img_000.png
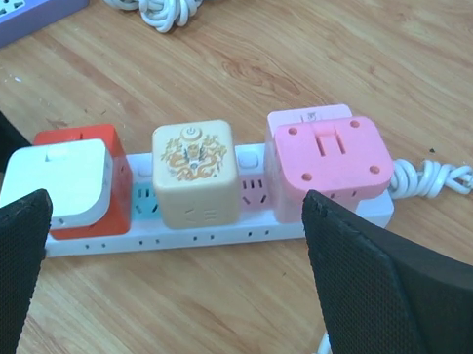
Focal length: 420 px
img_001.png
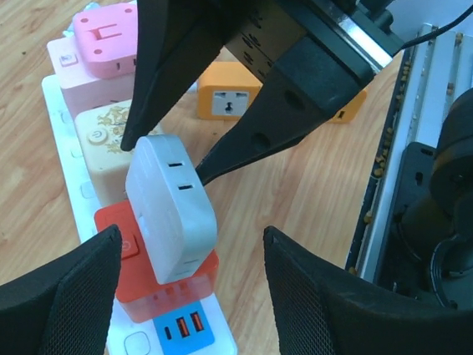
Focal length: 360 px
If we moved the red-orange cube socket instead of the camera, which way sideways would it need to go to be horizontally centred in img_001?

Right

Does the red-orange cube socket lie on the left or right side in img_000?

Left

